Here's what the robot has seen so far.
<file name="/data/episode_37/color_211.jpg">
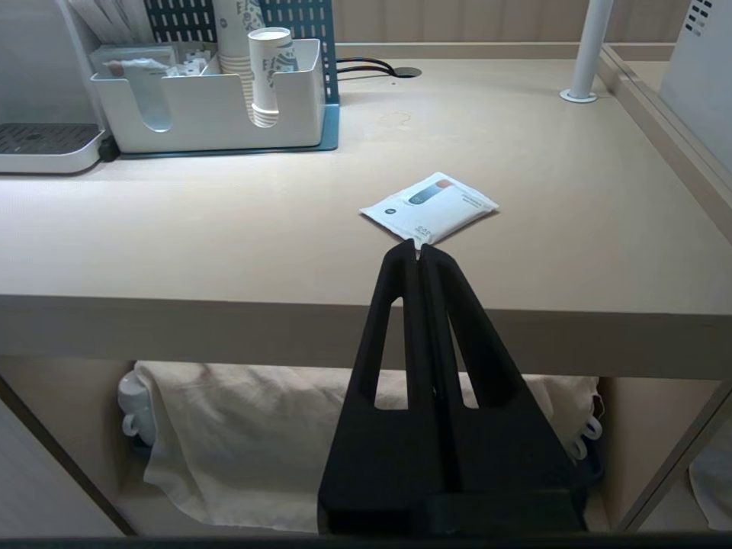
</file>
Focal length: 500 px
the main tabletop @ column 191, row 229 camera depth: 21.4 inches
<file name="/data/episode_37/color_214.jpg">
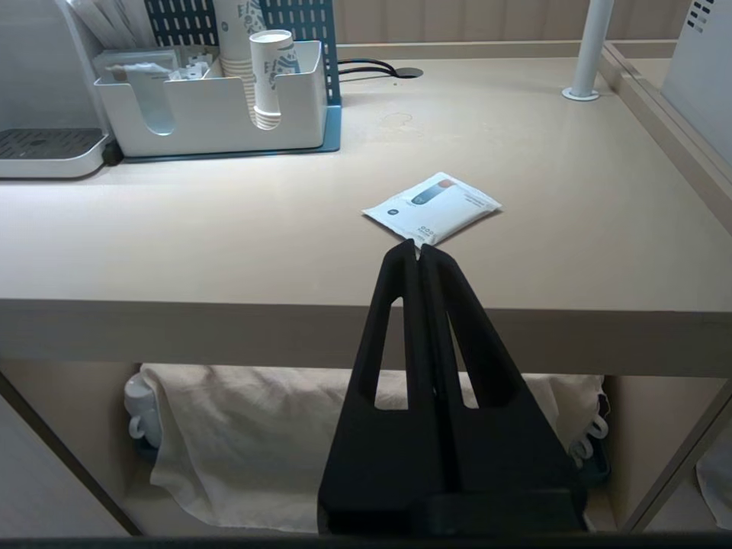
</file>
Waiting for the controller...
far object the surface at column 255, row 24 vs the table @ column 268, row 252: The surface at column 255, row 24
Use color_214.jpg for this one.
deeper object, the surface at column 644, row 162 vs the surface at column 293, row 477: The surface at column 293, row 477
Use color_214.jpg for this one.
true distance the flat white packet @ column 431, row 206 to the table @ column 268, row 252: 7.3 inches
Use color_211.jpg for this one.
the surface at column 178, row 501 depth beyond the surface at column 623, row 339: 14.0 inches
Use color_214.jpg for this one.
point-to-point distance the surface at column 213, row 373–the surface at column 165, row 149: 13.6 inches
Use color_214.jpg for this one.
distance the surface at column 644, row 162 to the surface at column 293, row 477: 27.1 inches
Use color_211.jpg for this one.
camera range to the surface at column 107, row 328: 19.5 inches
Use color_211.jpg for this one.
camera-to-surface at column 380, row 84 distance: 33.8 inches
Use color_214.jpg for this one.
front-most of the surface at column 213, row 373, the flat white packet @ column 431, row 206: The flat white packet @ column 431, row 206
